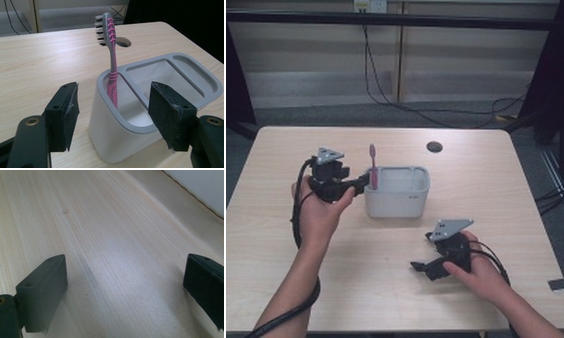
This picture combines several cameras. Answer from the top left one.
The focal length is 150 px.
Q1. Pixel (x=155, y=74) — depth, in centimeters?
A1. 22.4

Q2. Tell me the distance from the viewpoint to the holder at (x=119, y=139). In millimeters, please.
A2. 146

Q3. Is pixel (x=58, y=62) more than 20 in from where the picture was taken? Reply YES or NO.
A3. NO

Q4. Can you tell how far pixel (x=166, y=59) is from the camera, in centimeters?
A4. 20.4

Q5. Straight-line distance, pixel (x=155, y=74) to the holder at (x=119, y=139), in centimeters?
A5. 11.6

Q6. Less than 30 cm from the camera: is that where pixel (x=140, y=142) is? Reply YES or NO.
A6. YES

